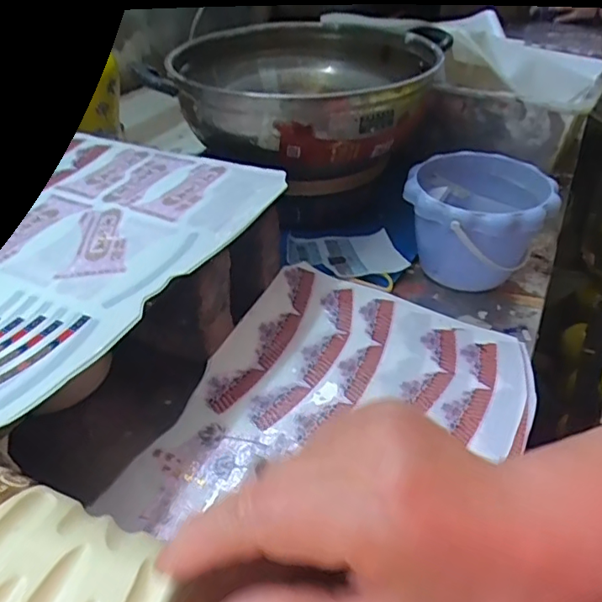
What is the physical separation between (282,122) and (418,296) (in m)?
0.239

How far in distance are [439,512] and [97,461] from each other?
35.0 cm

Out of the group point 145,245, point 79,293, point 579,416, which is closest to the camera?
point 79,293

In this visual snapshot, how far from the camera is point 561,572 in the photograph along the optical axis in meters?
0.184

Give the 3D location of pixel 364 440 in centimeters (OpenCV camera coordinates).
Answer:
(2.1, 4.5, 17.7)

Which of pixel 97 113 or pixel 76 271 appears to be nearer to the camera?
pixel 76 271

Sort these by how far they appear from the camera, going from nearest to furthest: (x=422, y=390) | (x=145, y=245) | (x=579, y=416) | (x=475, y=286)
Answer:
(x=145, y=245) < (x=422, y=390) < (x=475, y=286) < (x=579, y=416)

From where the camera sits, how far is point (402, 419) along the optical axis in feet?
0.600

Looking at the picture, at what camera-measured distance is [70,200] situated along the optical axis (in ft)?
1.719

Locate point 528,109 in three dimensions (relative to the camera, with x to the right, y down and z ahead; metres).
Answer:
(0.312, -0.263, 0.746)

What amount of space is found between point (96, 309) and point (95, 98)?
1.341ft

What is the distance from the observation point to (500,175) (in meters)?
0.649

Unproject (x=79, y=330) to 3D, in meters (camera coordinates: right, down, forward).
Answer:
(-0.153, 0.020, 0.376)

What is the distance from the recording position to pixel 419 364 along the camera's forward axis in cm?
53.0

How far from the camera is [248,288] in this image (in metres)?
0.534

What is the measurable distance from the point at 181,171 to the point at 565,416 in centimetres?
80.8

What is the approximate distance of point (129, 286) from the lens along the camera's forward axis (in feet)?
1.341

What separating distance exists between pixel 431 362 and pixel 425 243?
0.486 ft

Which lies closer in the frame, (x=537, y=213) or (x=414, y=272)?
(x=537, y=213)

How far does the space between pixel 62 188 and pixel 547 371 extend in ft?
3.183

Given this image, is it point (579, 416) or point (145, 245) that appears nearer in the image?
point (145, 245)

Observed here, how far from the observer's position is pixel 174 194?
0.521 metres

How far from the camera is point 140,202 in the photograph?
0.513 meters
